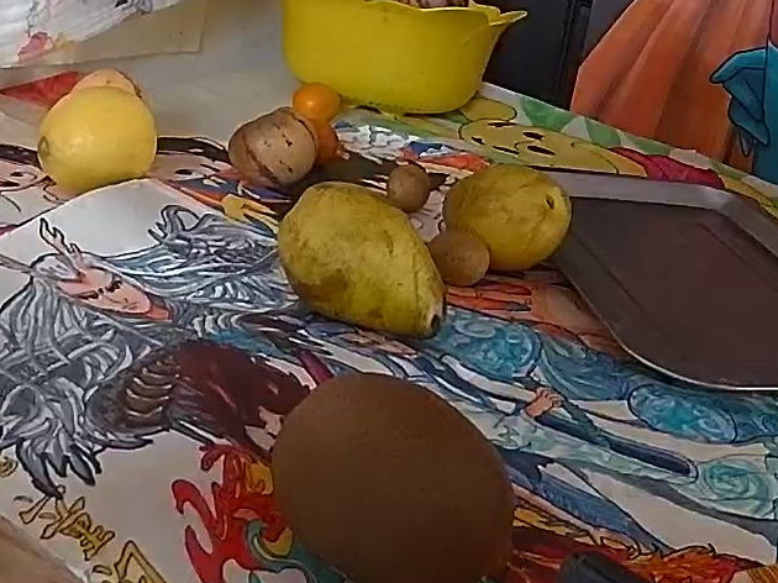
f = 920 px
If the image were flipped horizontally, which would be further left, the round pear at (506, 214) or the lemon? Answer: The round pear
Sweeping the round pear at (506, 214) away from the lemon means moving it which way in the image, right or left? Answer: Right
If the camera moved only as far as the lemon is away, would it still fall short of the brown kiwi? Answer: No
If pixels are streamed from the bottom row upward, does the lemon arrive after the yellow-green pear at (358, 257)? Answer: Yes
